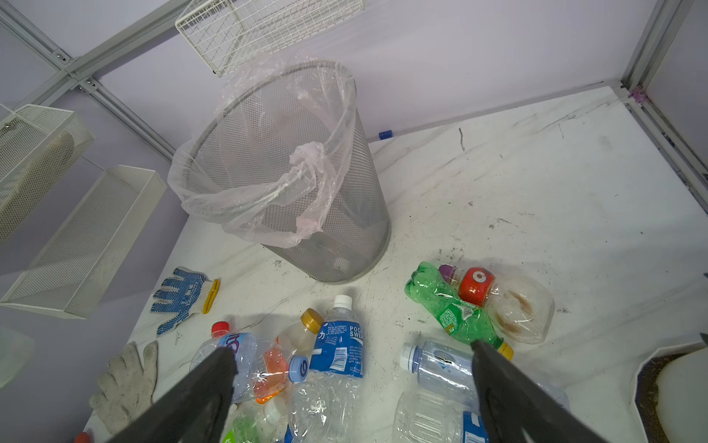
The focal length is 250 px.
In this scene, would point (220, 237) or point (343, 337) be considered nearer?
point (343, 337)

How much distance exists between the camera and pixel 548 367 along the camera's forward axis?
31.6 cm

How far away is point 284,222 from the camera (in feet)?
0.91

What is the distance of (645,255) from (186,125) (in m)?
1.01

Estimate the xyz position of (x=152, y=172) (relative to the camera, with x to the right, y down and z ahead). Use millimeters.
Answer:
(-494, -98, 621)

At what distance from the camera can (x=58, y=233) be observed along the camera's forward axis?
55.0 centimetres

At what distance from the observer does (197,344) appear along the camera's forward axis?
537mm

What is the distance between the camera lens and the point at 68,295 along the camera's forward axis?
548 mm

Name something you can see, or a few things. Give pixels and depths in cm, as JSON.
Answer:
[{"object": "bin", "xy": [345, 230], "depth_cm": 35.4}]

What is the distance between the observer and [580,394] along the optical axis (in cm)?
29.4

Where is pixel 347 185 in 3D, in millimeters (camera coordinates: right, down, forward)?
(-3, -33, 312)

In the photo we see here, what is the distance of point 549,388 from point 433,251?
8.65 inches

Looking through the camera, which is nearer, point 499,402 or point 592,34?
point 499,402

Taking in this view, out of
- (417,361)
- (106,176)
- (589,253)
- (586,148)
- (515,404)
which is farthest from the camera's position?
(106,176)

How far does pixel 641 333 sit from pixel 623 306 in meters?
0.03

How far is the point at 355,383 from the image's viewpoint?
1.222 feet

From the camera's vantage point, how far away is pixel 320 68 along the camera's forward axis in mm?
365

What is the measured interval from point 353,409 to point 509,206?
1.323 feet
